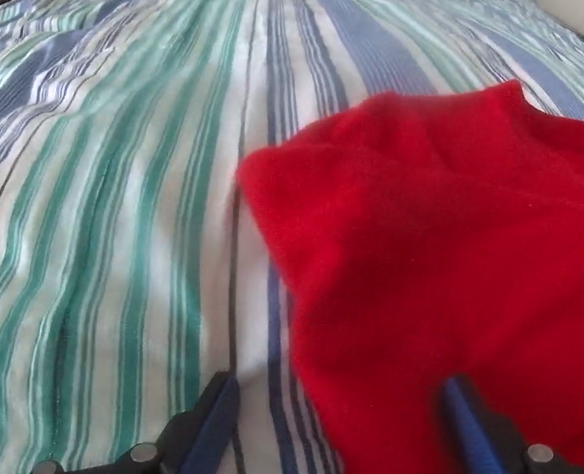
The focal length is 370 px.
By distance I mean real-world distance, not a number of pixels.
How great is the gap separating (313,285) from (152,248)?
0.061 m

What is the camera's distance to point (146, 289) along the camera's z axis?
0.111 meters

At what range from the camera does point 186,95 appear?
19.0 cm

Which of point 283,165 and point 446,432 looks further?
point 283,165

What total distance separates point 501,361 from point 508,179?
0.095m

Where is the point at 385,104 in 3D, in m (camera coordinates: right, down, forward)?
(0.043, -0.065, 0.164)

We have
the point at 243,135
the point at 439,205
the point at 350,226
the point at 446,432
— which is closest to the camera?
the point at 446,432

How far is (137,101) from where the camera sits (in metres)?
0.177

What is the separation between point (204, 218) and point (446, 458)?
11.2 cm

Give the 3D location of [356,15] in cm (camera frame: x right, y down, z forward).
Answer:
(6.0, -23.7, 33.3)

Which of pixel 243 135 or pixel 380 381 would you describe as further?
pixel 243 135

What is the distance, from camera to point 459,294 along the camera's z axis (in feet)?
0.363

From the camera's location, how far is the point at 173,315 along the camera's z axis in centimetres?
10.7

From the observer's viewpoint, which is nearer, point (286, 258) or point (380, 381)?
point (380, 381)

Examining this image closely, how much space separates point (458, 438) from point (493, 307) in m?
0.051

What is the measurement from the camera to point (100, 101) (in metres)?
0.185

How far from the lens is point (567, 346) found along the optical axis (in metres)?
0.101

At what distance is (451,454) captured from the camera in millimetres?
77

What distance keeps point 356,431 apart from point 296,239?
5.8 cm

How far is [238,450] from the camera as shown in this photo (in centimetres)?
8.3

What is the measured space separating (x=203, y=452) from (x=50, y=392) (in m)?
0.054

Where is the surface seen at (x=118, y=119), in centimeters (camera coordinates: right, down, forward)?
(-8.9, -6.1, 16.5)

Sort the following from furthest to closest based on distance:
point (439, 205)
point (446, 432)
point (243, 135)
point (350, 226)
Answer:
point (243, 135) > point (439, 205) > point (350, 226) > point (446, 432)
